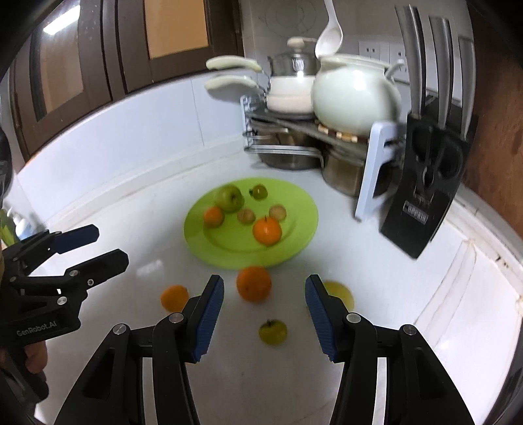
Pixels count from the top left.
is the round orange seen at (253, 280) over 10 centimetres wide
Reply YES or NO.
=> NO
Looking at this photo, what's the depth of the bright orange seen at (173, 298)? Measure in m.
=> 0.214 metres
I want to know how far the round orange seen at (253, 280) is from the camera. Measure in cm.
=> 21.7 centimetres
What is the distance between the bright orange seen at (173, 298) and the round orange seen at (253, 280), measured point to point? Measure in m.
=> 0.102 metres
